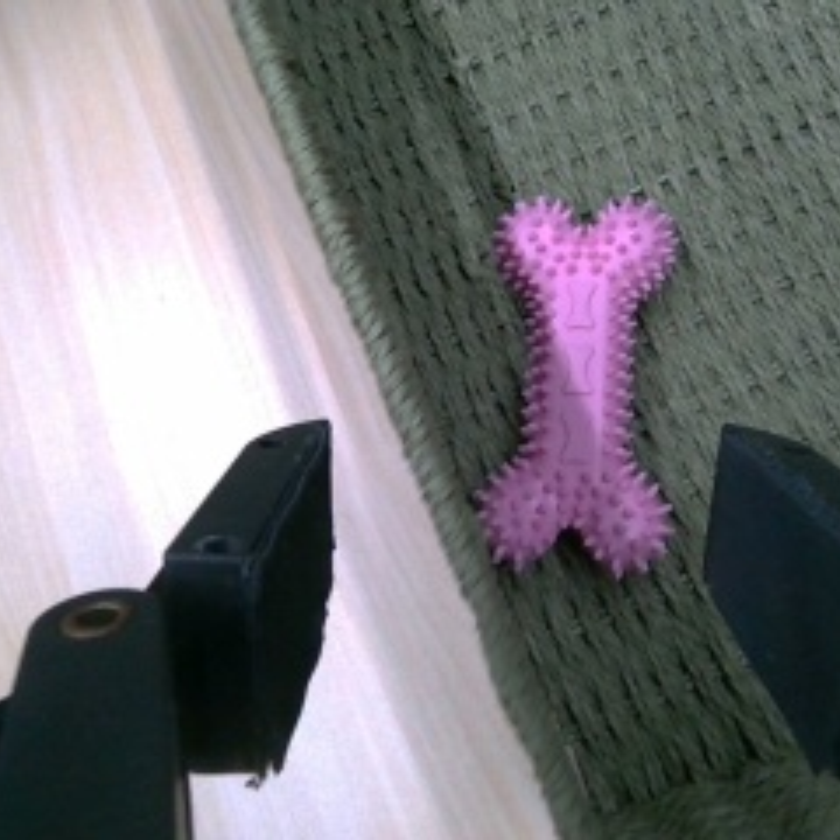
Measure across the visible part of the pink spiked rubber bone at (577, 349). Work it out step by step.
Physical size ≈ 9.3 cm
Edges: (575, 526), (579, 225)
Size in the image = √((579 - 575)² + (526 - 225)²) = 301 px
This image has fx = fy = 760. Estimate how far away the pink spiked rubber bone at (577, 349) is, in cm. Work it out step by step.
Distance from the camera = focal length × physical size / size in the image = 760 × 9.3 / 301 = 23.5 cm
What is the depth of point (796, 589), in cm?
8.1
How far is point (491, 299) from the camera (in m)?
0.265
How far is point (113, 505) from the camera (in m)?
0.271
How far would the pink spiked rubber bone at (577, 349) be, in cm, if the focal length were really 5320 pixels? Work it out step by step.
Distance from the camera = focal length × physical size / size in the image = 5320 × 9.3 / 301 = 164.4 cm
